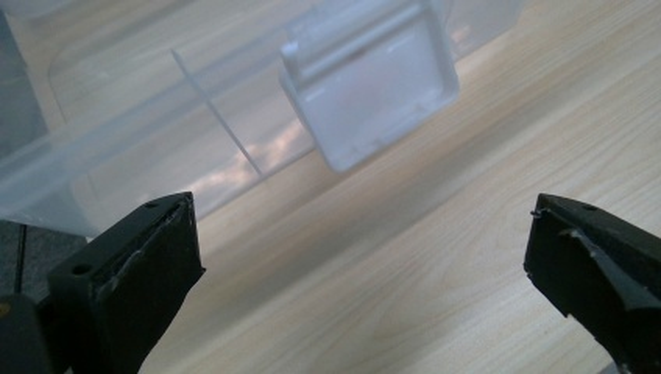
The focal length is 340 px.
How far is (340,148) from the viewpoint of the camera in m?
0.145

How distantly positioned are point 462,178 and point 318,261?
9.6 cm

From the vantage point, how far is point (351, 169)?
0.204 meters

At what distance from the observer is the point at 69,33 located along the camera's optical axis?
25.3 centimetres

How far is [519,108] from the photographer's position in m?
0.209

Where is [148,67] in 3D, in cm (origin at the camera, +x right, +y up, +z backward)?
(-12.8, 8.4, -23.7)

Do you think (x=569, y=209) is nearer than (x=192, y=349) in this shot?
Yes

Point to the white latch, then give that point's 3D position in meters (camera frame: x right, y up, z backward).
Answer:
(371, 83), at (0.017, 0.043, -0.139)

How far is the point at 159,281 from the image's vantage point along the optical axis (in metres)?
0.075

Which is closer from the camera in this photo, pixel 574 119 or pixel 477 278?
pixel 477 278

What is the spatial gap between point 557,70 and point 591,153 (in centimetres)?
5.8

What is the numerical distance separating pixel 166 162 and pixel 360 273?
0.139 meters

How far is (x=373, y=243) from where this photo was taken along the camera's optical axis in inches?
7.46

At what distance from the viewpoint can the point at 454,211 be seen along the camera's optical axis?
0.630 ft

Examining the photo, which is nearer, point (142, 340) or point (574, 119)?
point (142, 340)

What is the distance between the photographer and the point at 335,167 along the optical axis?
0.146 meters

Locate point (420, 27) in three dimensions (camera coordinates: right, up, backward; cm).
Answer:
(3.6, 6.4, -13.5)

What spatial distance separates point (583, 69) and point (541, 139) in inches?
2.32
